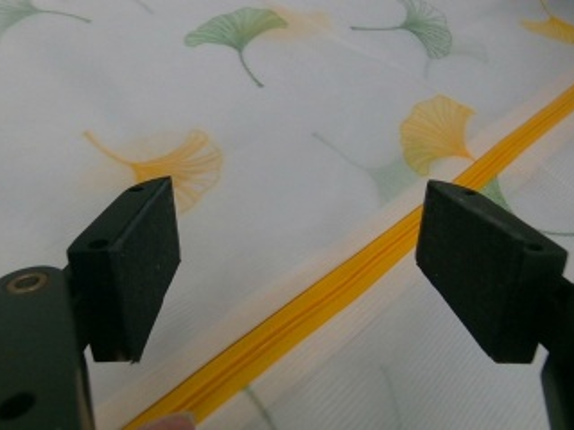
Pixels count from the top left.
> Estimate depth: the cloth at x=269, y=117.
7.0 inches
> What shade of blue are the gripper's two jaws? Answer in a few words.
They're black, not blue
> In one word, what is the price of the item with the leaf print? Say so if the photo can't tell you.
Unknown
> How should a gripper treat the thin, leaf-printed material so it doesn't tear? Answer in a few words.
Grip gently, without yanking
